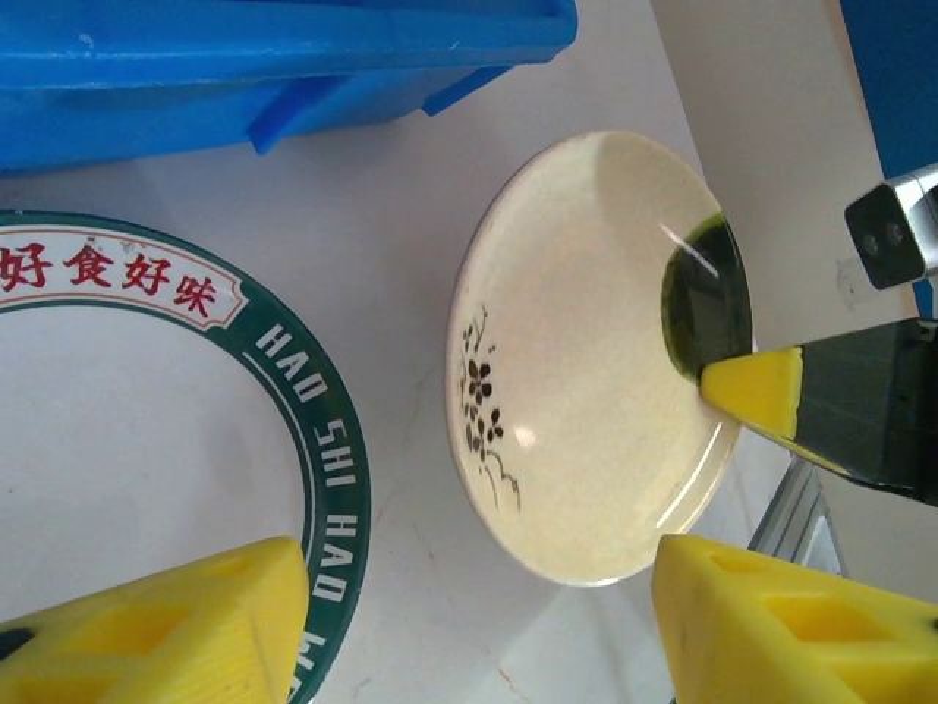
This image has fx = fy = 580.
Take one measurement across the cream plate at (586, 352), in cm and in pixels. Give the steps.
Real size ~ 14.3 cm
Edges: (568, 139), (606, 584)
Apparent size = sqrt((606 - 568)**2 + (584 - 139)**2) = 447 px
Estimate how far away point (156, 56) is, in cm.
11.2
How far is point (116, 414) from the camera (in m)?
0.176
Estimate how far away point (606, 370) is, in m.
0.221
